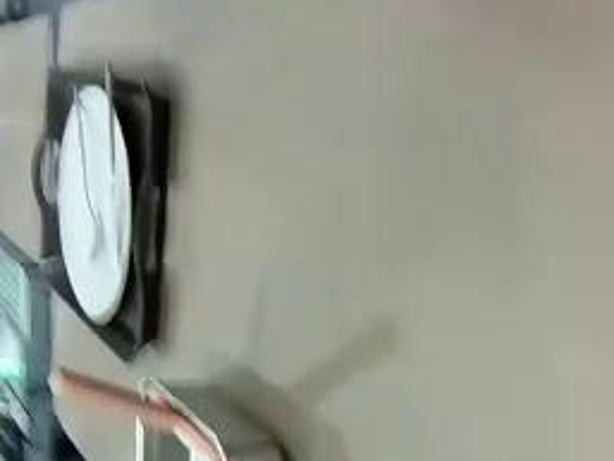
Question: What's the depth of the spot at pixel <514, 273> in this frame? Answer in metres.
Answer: Around 0.441 m.

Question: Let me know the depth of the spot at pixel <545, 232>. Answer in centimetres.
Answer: Around 42.3 cm.

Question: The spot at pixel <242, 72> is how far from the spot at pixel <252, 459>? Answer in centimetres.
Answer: Around 30.6 cm.

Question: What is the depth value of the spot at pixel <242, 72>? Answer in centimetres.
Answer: Around 69.5 cm.

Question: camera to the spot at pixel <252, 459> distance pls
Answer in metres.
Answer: Around 0.618 m.

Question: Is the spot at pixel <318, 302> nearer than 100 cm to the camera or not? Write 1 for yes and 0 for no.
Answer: 1

